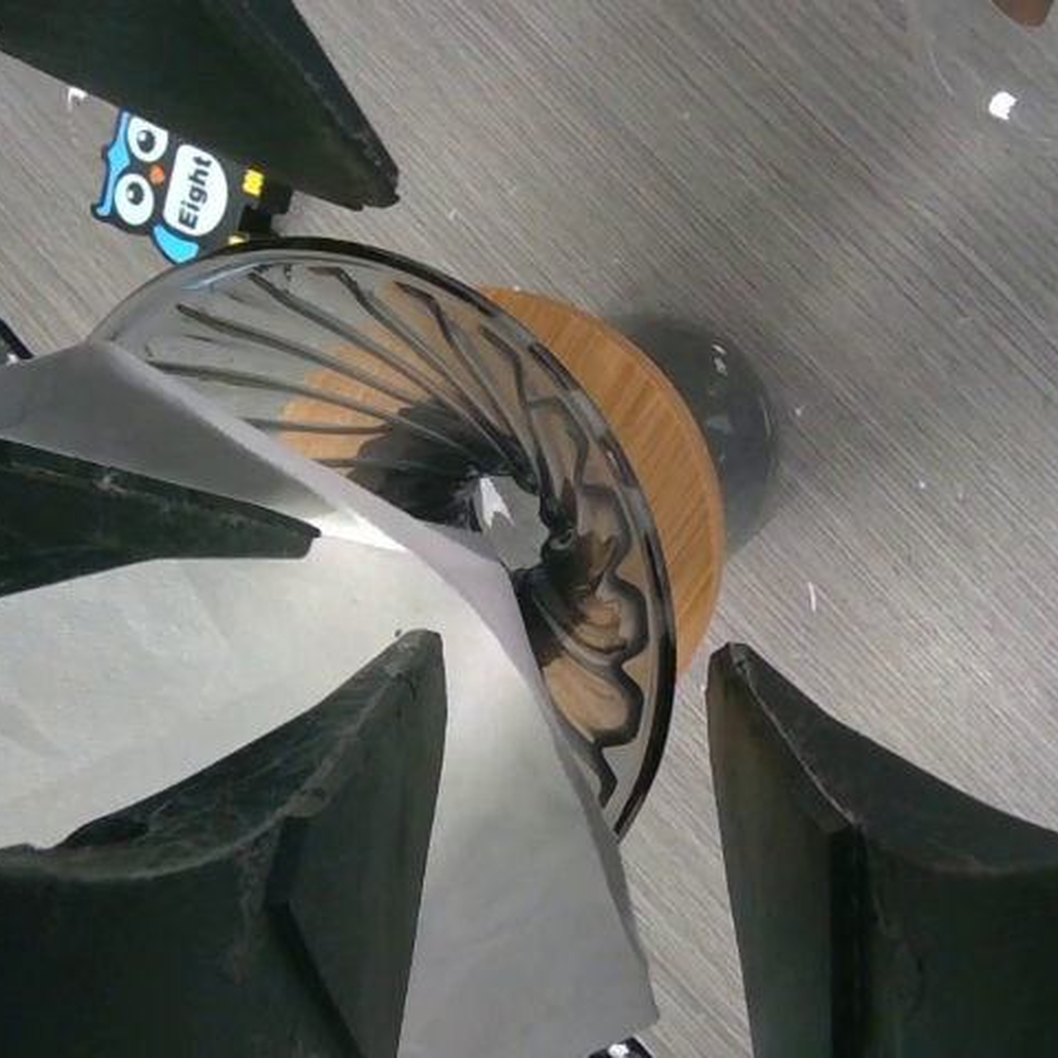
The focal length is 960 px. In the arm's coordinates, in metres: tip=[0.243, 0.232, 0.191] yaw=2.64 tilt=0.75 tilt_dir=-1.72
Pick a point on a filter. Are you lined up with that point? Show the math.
Filter: pixel (109, 640)
Spot straight below the gripper: (573, 656)
Gap right in the picture: about -0.062 m
Gap up in the picture: about 0.006 m
Picture right, in the arm's axes = (cos(yaw), sin(yaw)) = (cos(2.64), sin(2.64)) = (-0.877, 0.481)
Picture up, in the arm's axes = (-sin(yaw), cos(yaw)) = (-0.481, -0.877)
Move = gap right * picture right + gap up * picture up = -0.062 * (-0.877, 0.481) + 0.006 * (-0.481, -0.877) = (0.051, -0.035) m
Target = tip + move = (0.243, 0.232) + (0.051, -0.035) = (0.294, 0.197) m
Length of the move = sqrt(0.051^2 + (-0.035)^2) = 0.062 m
Lined up (within 0.02 m)? 0.062 >= 0.02, so no
